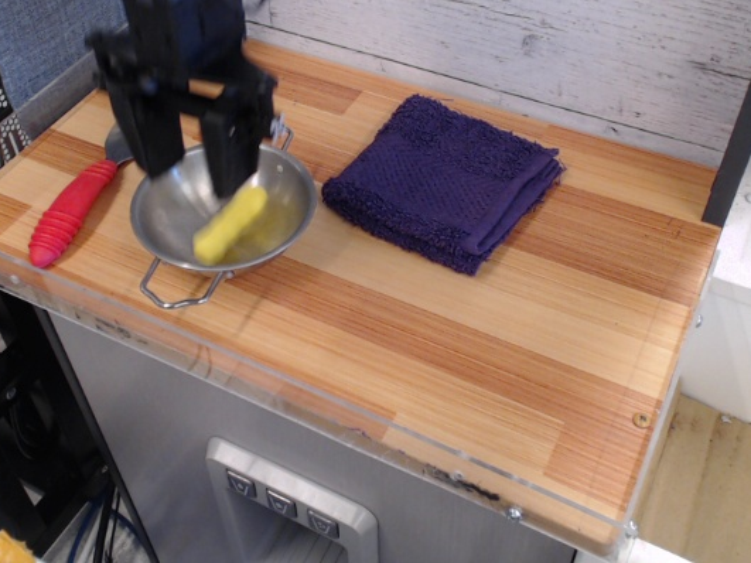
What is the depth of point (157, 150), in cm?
41.4
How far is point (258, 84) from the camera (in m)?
0.353
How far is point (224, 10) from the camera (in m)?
0.374
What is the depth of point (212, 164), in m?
0.383
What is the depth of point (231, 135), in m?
0.371
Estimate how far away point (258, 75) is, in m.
0.359
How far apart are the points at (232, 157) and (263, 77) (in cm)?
4.0
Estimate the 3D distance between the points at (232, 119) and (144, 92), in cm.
5.3
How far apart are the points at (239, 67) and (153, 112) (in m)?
0.062
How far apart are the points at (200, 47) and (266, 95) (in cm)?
3.7
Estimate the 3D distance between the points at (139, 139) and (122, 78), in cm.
2.9
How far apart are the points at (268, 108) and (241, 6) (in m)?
0.054
